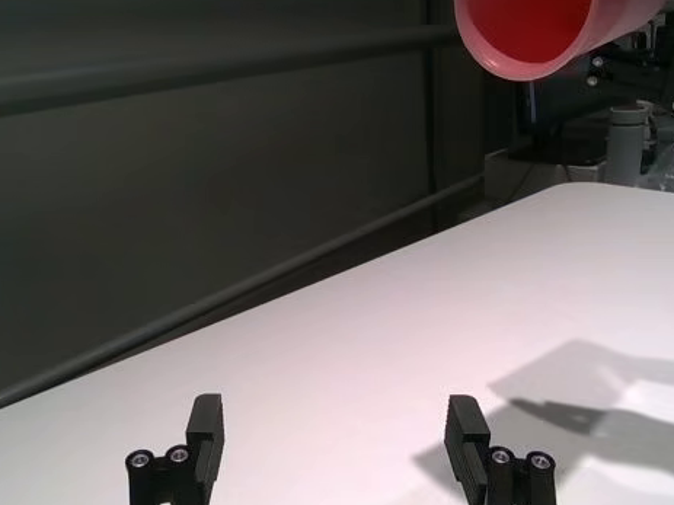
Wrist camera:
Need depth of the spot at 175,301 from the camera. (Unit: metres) Maybe 1.054 meters.
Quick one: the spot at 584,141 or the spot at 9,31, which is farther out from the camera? The spot at 584,141 is the farther one.
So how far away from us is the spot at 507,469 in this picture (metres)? The spot at 507,469 sits about 0.147 meters away.
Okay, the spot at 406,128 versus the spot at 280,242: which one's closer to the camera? The spot at 280,242, I think.
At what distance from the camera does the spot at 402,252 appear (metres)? I'd estimate 0.681 meters.
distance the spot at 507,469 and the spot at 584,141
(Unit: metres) About 1.404 meters, straight-line.
